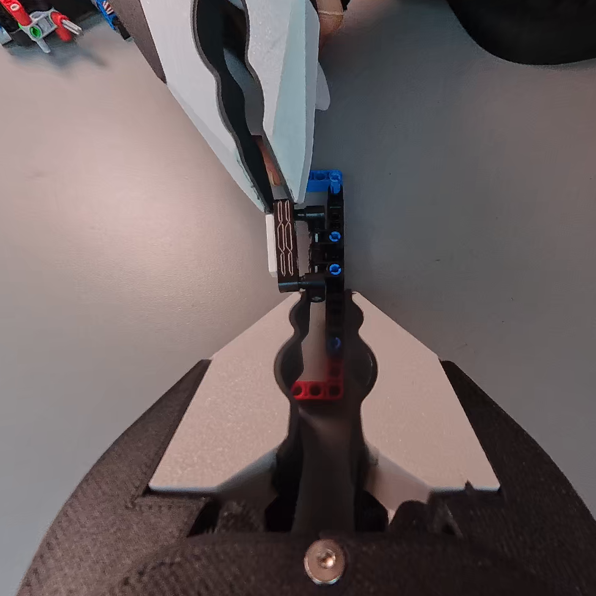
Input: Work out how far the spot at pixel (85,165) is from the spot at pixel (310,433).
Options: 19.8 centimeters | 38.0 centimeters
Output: 19.8 centimeters
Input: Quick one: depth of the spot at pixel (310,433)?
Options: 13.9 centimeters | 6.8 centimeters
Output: 13.9 centimeters
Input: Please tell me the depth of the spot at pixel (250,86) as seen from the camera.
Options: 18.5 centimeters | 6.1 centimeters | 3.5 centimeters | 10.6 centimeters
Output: 18.5 centimeters
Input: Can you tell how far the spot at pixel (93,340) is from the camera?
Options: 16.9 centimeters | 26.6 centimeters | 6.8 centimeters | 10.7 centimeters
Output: 16.9 centimeters
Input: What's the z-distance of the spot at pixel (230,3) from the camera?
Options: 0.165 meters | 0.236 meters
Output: 0.165 meters
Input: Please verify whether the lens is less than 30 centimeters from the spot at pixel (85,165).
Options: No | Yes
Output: Yes
